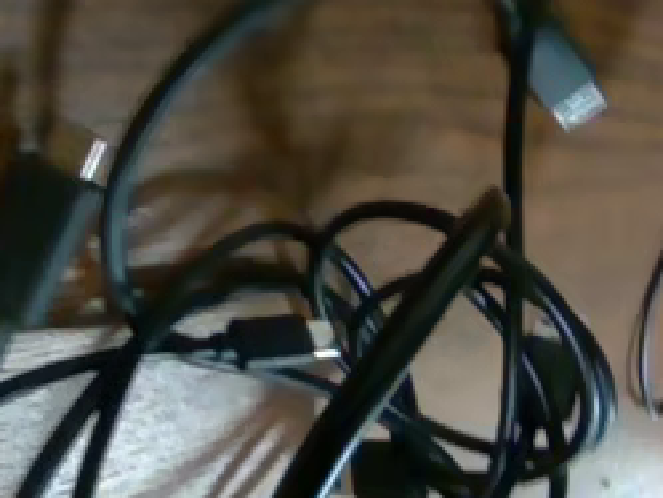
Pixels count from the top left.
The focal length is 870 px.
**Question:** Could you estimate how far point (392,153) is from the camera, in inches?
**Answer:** 7.5 in.

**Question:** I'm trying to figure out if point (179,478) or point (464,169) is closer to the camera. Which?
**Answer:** Point (179,478).

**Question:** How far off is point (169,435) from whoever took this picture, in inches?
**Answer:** 6.7 in.

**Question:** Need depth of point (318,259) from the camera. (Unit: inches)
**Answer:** 7.1 in.

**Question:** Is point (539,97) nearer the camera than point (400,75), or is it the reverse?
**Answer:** Point (400,75).

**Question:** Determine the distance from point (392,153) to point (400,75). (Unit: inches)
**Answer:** 0.7 in.

